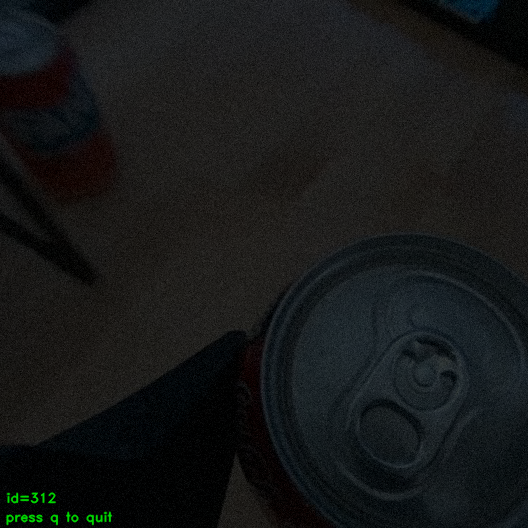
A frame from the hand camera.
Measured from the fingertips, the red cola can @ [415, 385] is 0.031 metres away.
